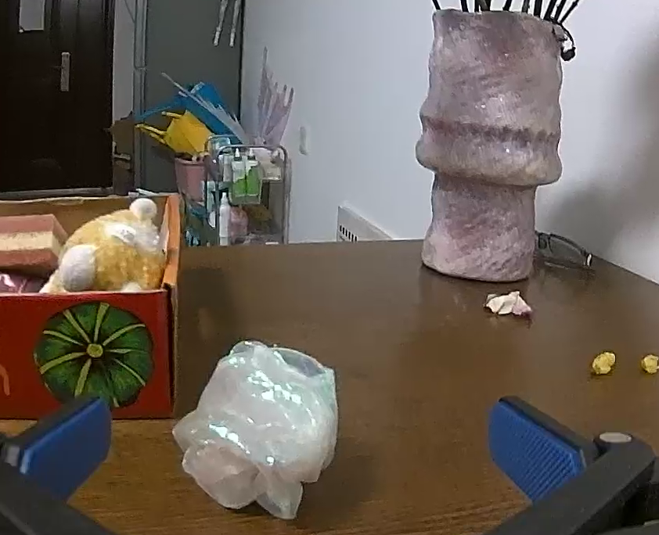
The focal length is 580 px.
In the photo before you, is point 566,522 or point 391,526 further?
point 391,526

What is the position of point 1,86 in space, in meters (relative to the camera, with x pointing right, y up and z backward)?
(-2.592, 1.447, -3.954)

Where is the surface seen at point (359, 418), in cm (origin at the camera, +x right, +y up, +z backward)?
(1.6, -7.9, -30.0)

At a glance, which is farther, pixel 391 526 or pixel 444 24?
pixel 444 24

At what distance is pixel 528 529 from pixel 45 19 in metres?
4.89

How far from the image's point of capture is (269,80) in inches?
90.47

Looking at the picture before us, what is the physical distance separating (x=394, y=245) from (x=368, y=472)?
0.39m

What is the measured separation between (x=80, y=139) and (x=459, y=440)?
4680mm

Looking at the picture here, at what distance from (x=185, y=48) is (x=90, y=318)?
111.57 inches

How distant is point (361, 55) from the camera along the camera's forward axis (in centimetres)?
136.7

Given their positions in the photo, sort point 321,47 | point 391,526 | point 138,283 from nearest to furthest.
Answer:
point 391,526 → point 138,283 → point 321,47

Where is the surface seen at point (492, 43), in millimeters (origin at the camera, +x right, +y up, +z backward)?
(138, 187, -451)

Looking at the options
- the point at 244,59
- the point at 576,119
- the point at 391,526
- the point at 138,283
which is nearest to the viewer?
the point at 391,526

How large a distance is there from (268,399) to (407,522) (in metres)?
0.08

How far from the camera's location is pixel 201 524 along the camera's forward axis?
0.700ft

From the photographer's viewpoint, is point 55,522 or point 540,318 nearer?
point 55,522

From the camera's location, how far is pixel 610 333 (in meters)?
0.42

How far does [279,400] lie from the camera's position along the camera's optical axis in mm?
216

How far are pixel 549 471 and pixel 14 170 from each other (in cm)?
493.5

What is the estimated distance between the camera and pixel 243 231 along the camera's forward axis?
6.762 ft

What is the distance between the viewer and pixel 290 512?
0.697 ft

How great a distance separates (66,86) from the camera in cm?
415.0

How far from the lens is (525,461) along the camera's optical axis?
11.4 centimetres
